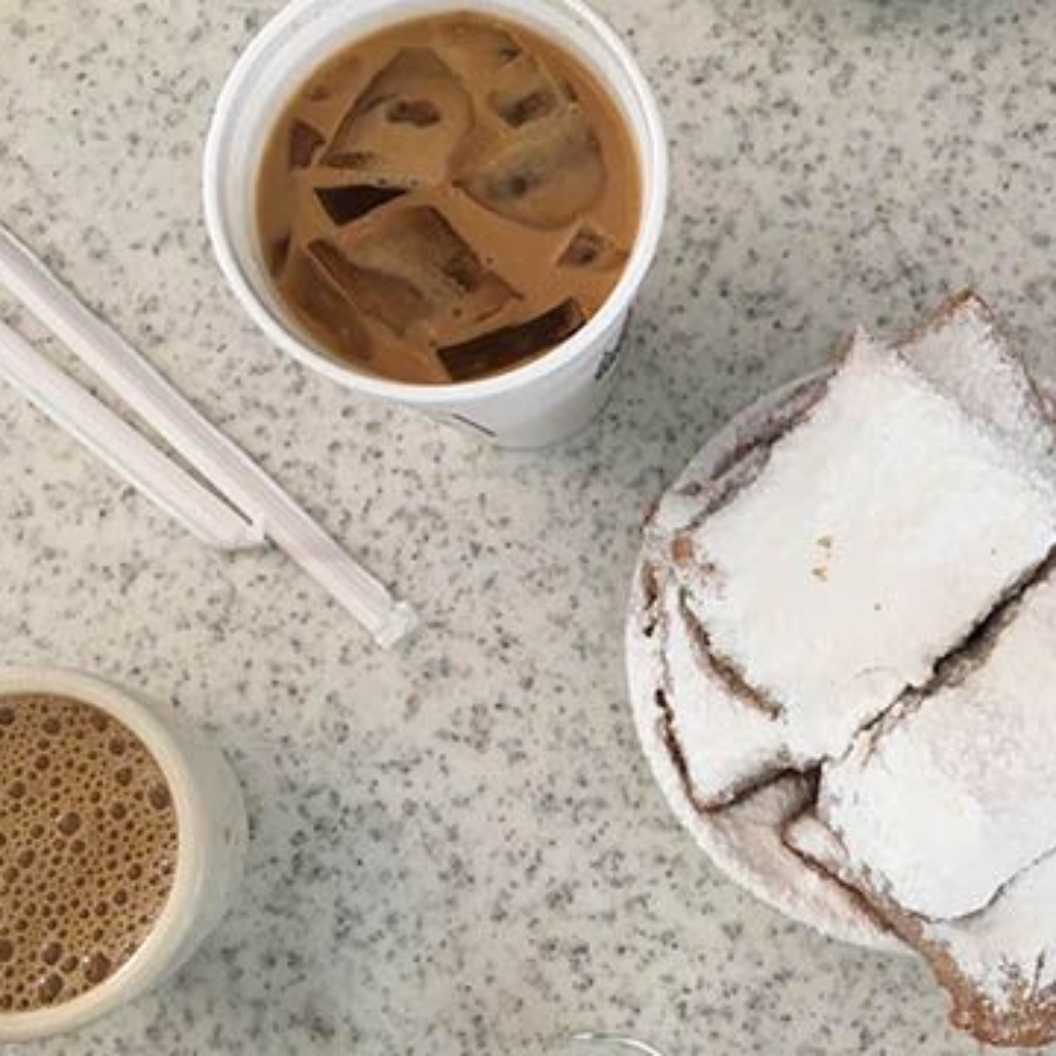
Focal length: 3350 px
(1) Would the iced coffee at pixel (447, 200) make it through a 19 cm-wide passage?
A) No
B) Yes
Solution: B)
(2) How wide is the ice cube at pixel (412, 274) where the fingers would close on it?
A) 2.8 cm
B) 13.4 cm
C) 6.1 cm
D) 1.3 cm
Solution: A)
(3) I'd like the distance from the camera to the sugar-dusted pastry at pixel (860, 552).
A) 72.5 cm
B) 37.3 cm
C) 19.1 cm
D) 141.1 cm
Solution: A)
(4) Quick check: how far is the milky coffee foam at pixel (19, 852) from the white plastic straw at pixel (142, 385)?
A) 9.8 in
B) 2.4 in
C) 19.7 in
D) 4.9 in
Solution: D)
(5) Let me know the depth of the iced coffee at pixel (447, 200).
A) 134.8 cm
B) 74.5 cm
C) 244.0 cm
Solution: B)
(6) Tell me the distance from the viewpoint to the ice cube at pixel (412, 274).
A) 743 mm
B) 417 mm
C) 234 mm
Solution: A)
